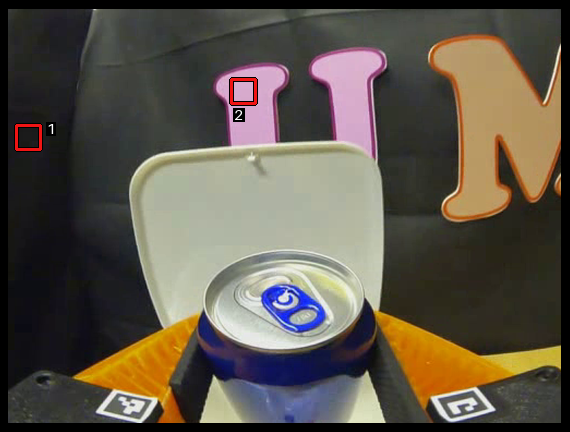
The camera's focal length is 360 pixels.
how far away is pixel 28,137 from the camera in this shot It's roughly 22.1 in from the lens.
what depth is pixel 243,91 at Approximately 22.2 in.
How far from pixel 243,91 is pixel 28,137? I get 18.8 in.
